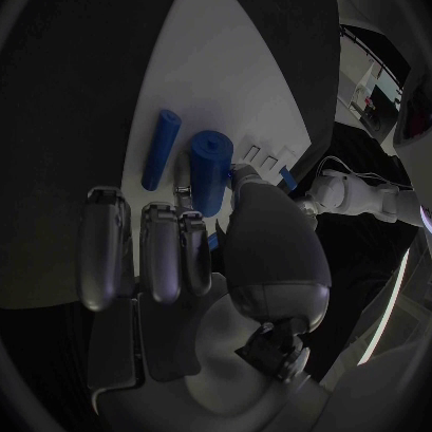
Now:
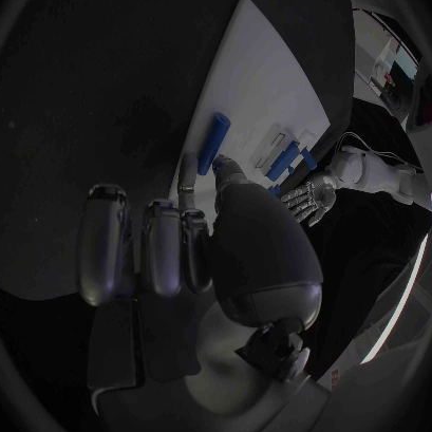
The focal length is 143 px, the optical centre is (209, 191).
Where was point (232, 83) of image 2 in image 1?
[187, 72]
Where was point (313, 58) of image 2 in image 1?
[294, 60]
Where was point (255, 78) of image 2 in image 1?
[218, 69]
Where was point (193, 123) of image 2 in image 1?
[136, 120]
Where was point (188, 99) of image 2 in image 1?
[128, 89]
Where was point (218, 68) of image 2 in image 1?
[164, 48]
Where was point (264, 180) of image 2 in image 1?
hidden
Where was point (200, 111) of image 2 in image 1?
[143, 105]
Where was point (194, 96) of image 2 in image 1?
[136, 86]
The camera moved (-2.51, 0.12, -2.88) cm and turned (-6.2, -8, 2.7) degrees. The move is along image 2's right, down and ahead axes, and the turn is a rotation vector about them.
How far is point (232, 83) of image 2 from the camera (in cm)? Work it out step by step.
In image 1: (187, 72)
Lens distortion: too large to triangulate
Depth by eye ≈ 10.0 cm
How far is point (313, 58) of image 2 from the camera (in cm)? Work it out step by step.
In image 1: (294, 60)
Lens distortion: too large to triangulate
Depth by eye ≈ 11.1 cm
